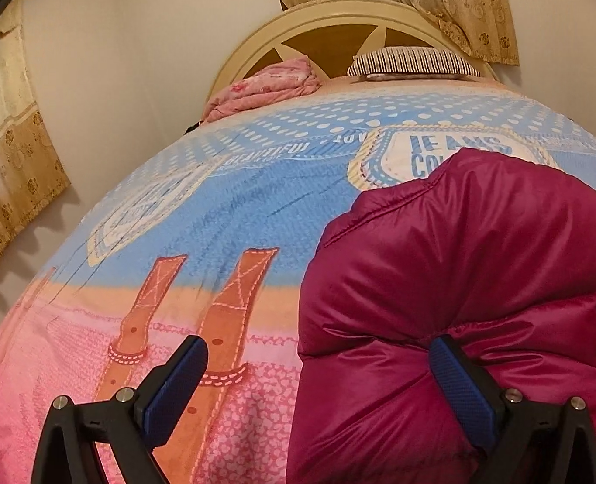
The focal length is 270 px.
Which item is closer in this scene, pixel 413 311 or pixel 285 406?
pixel 413 311

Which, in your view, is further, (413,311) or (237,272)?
(237,272)

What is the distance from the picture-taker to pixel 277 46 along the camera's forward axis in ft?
4.38

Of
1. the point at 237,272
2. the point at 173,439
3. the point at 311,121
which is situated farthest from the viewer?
the point at 311,121

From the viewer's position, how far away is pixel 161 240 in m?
0.34

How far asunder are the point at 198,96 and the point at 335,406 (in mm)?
2106

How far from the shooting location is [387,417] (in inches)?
3.17

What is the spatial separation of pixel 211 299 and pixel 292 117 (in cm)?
64.5

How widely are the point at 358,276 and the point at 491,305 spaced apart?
5.9 centimetres

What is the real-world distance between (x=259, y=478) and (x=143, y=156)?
2224 mm

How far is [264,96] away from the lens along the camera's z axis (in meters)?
1.12

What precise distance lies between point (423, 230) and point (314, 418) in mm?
88

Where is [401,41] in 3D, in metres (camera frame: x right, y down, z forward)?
(0.560, -1.166, 1.132)

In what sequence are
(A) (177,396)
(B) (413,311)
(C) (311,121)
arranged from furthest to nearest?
(C) (311,121) → (B) (413,311) → (A) (177,396)

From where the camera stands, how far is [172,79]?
63.92 inches

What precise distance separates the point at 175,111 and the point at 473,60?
2109 mm

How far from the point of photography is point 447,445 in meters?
0.06

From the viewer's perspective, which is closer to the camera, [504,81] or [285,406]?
[285,406]

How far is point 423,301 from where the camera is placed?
0.10 meters

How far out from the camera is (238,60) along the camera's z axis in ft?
4.71

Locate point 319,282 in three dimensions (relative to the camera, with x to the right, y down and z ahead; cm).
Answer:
(1.0, 1.8, 11.7)

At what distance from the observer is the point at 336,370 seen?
0.350 ft

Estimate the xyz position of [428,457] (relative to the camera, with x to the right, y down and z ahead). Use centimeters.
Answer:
(4.5, 7.6, 6.4)
